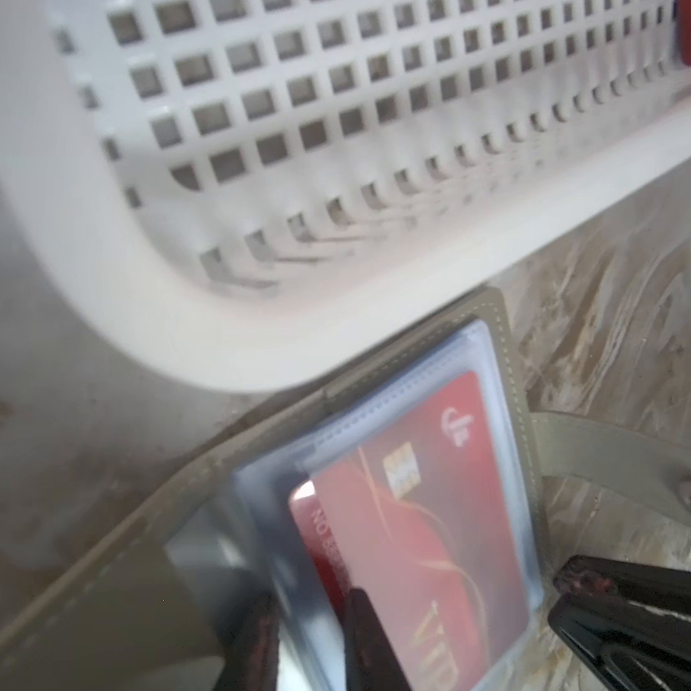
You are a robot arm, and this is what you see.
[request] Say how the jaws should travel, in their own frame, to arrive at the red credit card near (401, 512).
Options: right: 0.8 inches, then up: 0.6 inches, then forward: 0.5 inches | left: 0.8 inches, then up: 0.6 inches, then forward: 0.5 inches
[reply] right: 0.8 inches, then up: 0.6 inches, then forward: 0.5 inches
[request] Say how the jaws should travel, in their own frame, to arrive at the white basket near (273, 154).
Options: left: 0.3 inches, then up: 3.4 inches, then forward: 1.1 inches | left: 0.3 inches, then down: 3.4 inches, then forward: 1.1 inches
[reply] left: 0.3 inches, then up: 3.4 inches, then forward: 1.1 inches
